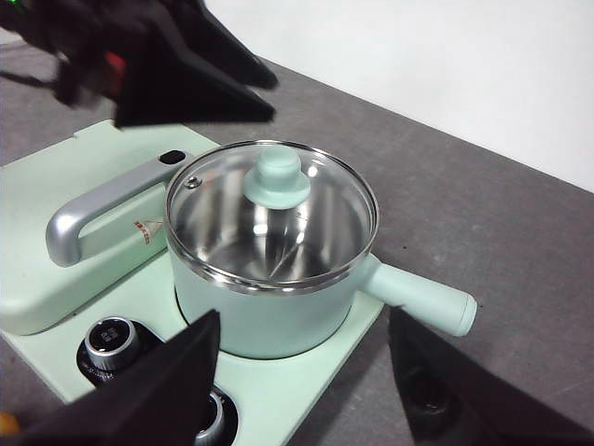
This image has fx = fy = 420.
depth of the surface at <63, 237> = 12.2 inches.
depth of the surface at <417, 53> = 26.3 inches.
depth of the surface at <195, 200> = 13.3 inches.
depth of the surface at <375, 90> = 29.4 inches.
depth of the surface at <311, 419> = 13.6 inches.
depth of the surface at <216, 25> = 10.1 inches.
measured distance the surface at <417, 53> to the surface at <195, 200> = 19.6 inches.
